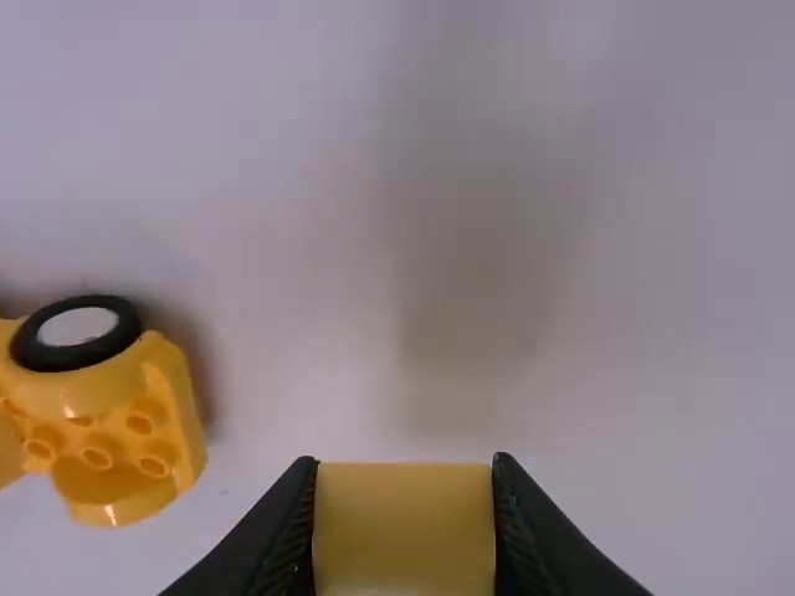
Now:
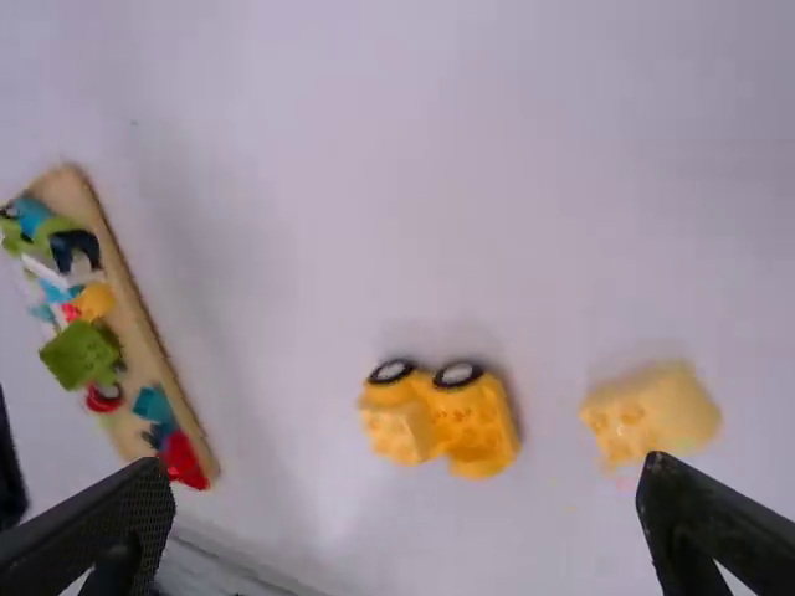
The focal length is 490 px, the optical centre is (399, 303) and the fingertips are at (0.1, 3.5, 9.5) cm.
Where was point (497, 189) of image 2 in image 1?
out of view
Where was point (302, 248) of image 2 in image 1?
out of view
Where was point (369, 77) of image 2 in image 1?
out of view
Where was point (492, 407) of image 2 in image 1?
[161, 405]
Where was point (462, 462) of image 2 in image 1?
[85, 504]
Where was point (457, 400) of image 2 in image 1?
[77, 389]
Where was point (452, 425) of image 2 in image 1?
[62, 428]
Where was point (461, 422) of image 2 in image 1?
[84, 427]
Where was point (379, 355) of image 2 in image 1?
out of view
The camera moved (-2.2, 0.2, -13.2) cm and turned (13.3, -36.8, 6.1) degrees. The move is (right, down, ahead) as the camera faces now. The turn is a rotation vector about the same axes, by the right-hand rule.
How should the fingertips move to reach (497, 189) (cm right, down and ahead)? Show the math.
In image 1: out of view, so can't triangulate
Depth ≈ 22.4 cm
Right of the camera = (x - centre x) × depth / focal length = (497 - 399) × 22.4 / 490 = 4.5 cm
Down from the camera = (y - centre y) × depth / focal length = (189 - 303) × 22.4 / 490 = -5.2 cm
From the fingertips = (right, down, depth) - fingertips = (4.5, -5.2, 22.4) - (0.1, 3.5, 9.5) = (4.4, -8.7, 12.9) cm
Would closing now pinch that exact spot? no
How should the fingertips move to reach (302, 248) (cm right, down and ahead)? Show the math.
In image 1: out of view, so can't triangulate
Depth ≈ 31.7 cm
Right of the camera = (x - centre x) × depth / focal length = (302 - 399) × 31.7 / 490 = -6.3 cm
Down from the camera = (y - centre y) × depth / focal length = (248 - 303) × 31.7 / 490 = -3.6 cm
From the fingertips = (right, down, depth) - fingertips = (-6.3, -3.6, 31.7) - (0.1, 3.5, 9.5) = (-6.4, -7.1, 22.2) cm
Would closing now pinch that exact spot? no
